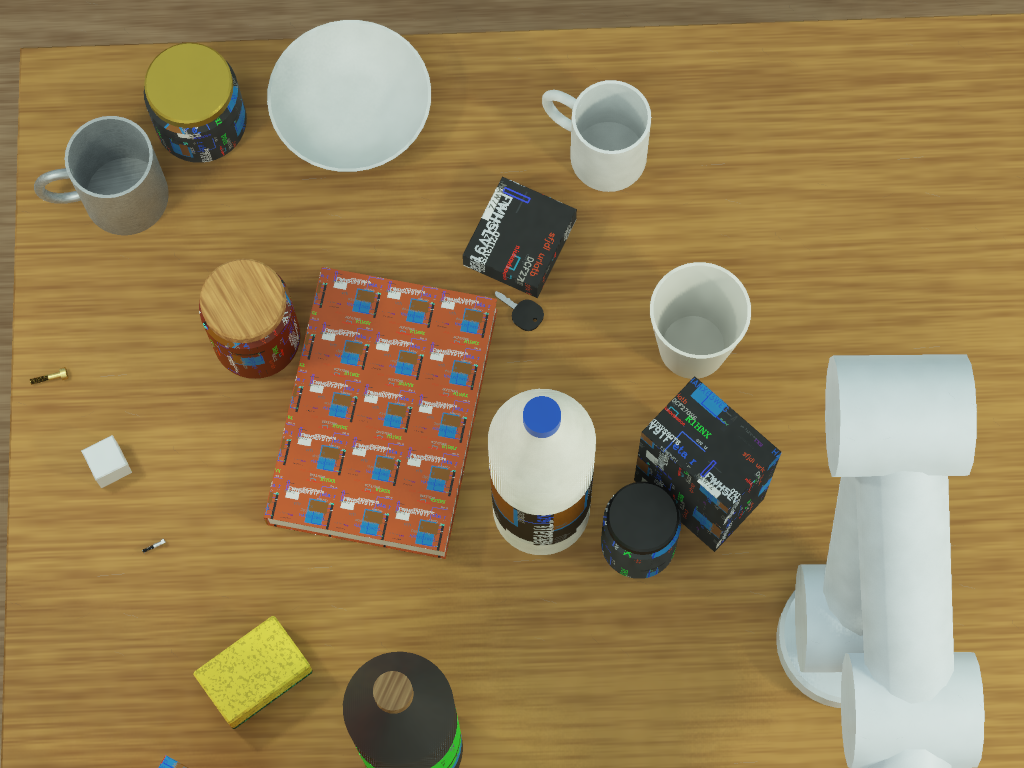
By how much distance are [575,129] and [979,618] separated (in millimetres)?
568

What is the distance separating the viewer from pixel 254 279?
2130 mm

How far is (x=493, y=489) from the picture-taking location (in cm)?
205.8

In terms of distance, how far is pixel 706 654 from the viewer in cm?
215.0

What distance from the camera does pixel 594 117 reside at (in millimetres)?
2273

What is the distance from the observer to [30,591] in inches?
85.53

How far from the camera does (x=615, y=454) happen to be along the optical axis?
86.73 inches

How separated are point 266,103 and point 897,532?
0.807 m

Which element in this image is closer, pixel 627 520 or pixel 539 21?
pixel 627 520

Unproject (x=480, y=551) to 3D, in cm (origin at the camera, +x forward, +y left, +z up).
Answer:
(217.9, 2.8, -15.1)

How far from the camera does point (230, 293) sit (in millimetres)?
2127

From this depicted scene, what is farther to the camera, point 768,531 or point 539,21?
point 539,21

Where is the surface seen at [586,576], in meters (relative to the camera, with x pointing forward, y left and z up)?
(2.171, -0.067, -0.173)

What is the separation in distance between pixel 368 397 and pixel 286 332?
98 millimetres

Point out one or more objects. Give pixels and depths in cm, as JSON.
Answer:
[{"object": "jar", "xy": [194, 102], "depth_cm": 220.2}, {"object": "bowl", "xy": [349, 95], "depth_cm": 230.1}]

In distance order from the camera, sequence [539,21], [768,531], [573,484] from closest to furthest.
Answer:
[573,484], [768,531], [539,21]

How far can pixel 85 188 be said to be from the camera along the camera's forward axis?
226.9 cm
